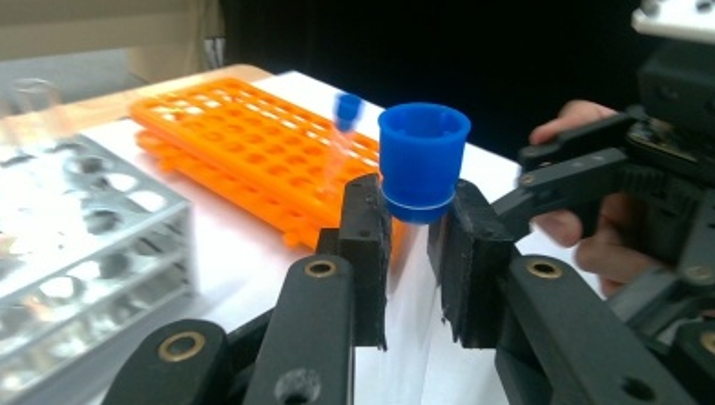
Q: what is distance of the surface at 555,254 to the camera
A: 35.4 centimetres.
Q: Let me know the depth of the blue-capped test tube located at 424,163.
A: 8.0 centimetres.
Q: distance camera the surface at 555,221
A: 19.1 centimetres.
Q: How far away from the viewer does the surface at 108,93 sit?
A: 180.4 centimetres.
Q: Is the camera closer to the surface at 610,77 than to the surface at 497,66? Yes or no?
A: Yes.
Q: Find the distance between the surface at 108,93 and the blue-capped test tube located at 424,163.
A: 212.2 centimetres.
